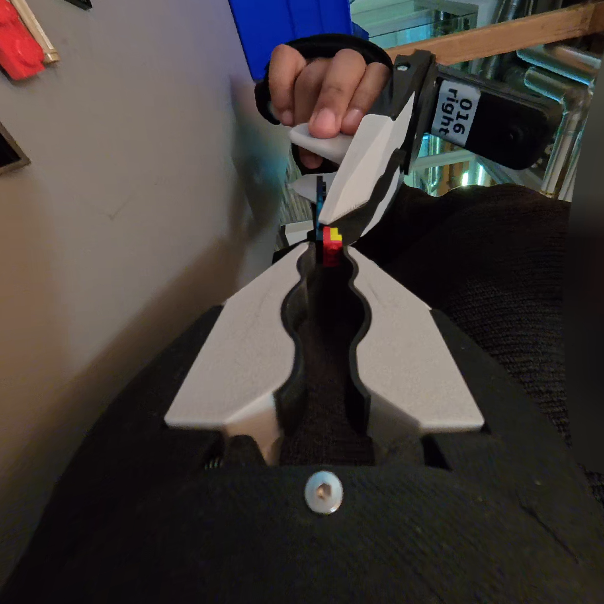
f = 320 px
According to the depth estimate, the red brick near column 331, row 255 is 13.4 cm from the camera.
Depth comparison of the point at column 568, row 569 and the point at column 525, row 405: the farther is the point at column 525, row 405.
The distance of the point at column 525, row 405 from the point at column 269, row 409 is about 5.4 cm.
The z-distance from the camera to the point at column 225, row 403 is 7.1 cm.
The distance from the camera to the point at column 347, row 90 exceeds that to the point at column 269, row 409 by 10.3 cm.
